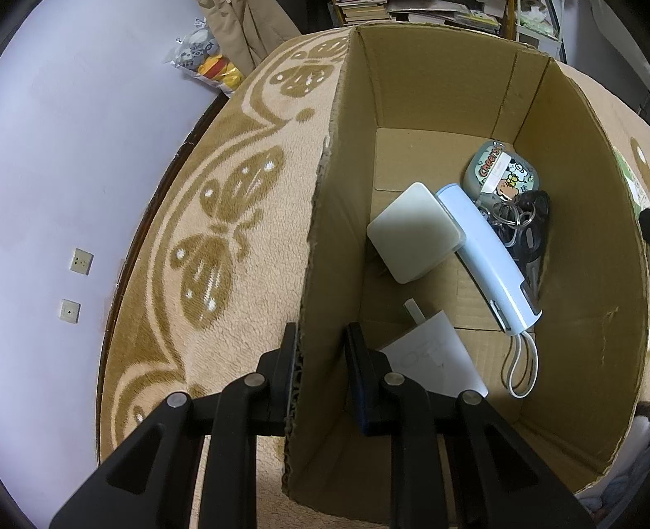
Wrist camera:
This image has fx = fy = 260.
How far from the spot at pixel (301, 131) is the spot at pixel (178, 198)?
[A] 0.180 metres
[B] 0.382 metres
[A] 0.180 metres
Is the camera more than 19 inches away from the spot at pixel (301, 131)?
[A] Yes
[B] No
[B] No
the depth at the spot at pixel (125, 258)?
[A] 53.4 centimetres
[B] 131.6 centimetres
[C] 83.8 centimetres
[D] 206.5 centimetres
[C] 83.8 centimetres
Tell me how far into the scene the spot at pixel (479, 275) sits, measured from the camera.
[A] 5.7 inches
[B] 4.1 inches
[A] 5.7 inches
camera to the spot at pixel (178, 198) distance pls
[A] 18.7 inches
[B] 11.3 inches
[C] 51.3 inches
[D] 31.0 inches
[B] 11.3 inches
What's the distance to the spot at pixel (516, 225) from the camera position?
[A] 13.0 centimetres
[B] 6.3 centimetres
[A] 13.0 centimetres
